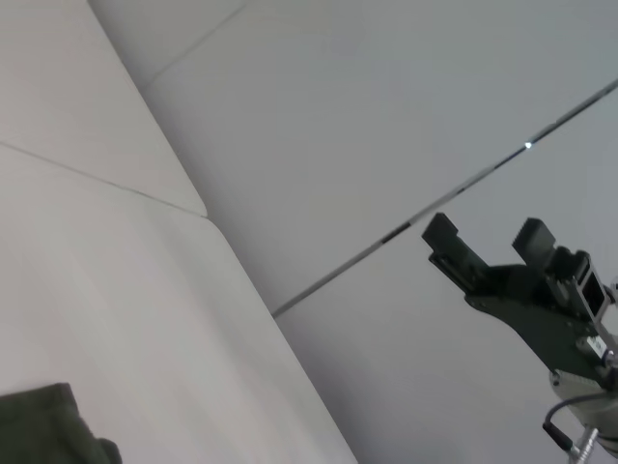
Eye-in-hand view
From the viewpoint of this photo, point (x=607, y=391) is 45.6 cm away.
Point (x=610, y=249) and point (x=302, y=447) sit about 41.0 cm from each other.
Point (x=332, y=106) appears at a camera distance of 78.7 cm.
